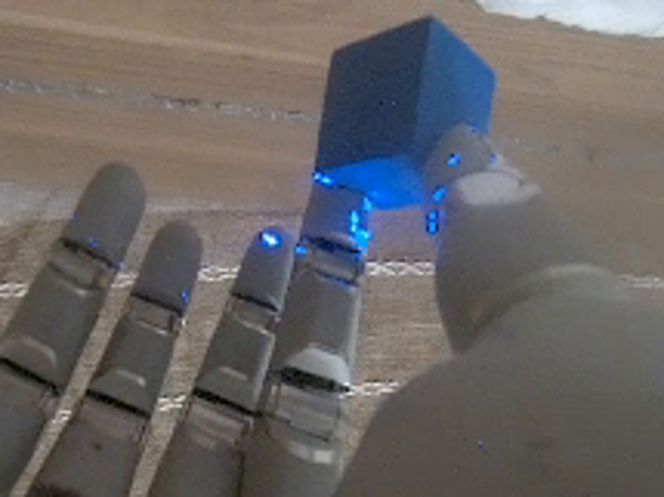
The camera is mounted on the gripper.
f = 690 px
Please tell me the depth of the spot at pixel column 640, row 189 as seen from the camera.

Roughly 21.3 inches.

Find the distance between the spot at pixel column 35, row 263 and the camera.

Roughly 22.1 inches.

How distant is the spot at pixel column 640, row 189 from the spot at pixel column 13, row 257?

Roughly 19.1 inches.

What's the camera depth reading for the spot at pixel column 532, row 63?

Roughly 12.3 inches.

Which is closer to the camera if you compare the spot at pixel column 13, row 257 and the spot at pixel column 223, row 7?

The spot at pixel column 223, row 7.

